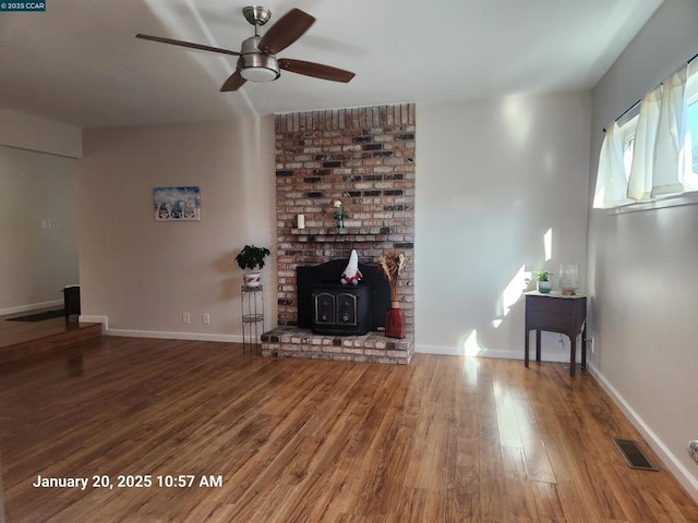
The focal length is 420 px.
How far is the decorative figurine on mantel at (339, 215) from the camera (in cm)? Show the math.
Opposite edges: (339, 199), (340, 228)
Real size: about 31.3 cm
Apparent size = sqrt((340 - 339)^2 + (228 - 199)^2) = 29 px
Distance from the camera = focal length * real size / apparent size = 420 * 31.3 / 29 = 453.3 cm
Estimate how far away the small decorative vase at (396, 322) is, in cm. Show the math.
Opposite edges: (395, 301), (395, 338)
Real size: about 36.8 cm
Apparent size = 338 - 301 = 37 px
Distance from the camera = focal length * real size / apparent size = 420 * 36.8 / 37 = 417.7 cm
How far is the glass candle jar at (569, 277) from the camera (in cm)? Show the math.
Opposite edges: (568, 263), (568, 296)
Real size: about 28.8 cm
Apparent size = 296 - 263 = 33 px
Distance from the camera = focal length * real size / apparent size = 420 * 28.8 / 33 = 366.5 cm
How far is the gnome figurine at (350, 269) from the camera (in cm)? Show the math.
Opposite edges: (356, 249), (342, 284)
Real size: about 38.4 cm
Apparent size = sqrt((356 - 342)^2 + (284 - 249)^2) = 38 px
Distance from the camera = focal length * real size / apparent size = 420 * 38.4 / 38 = 424.4 cm
